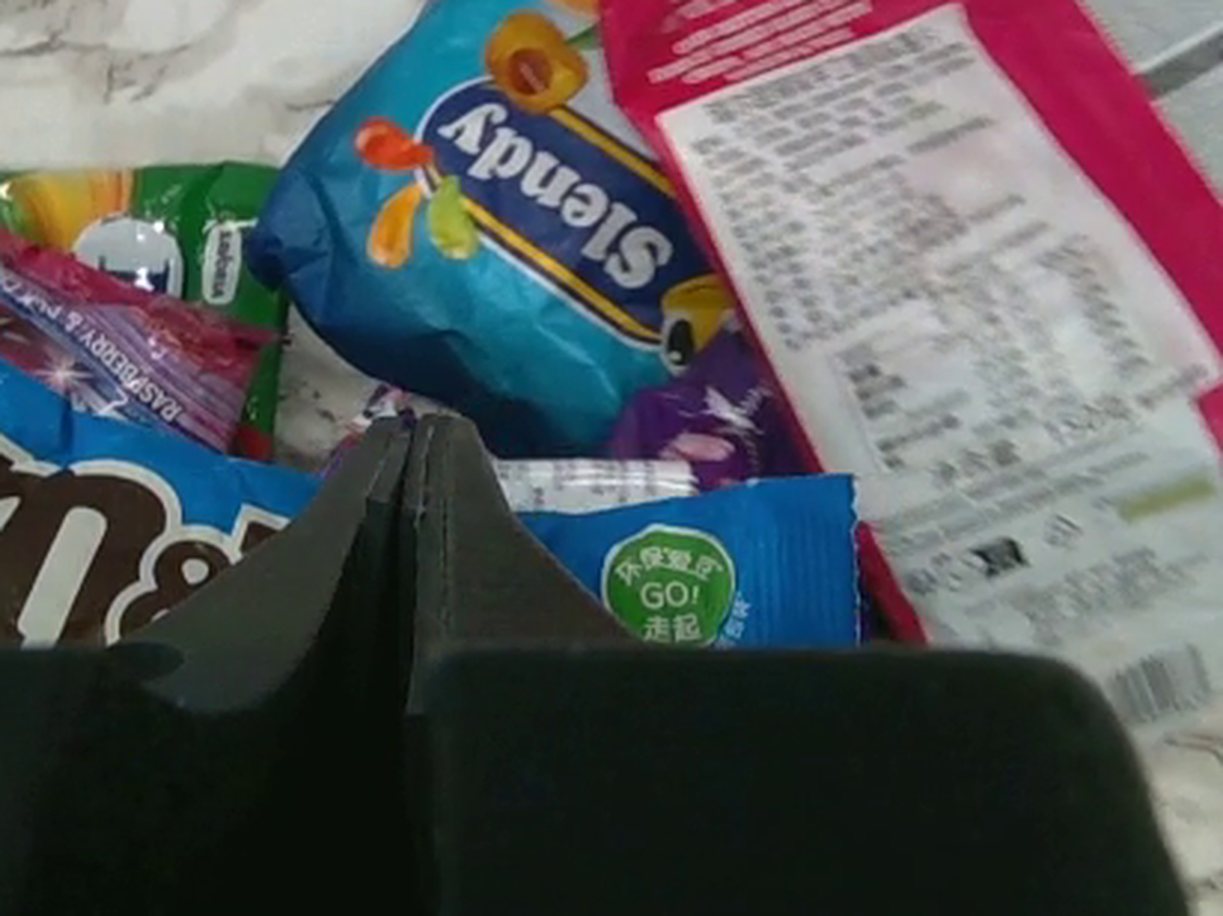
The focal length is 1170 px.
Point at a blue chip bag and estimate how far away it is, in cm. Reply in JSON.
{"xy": [471, 224], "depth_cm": 27.7}
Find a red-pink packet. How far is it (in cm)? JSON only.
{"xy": [1126, 462], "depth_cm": 22.0}
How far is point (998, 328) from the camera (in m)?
0.217
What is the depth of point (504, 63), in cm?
28.5
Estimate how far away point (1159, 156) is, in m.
0.236
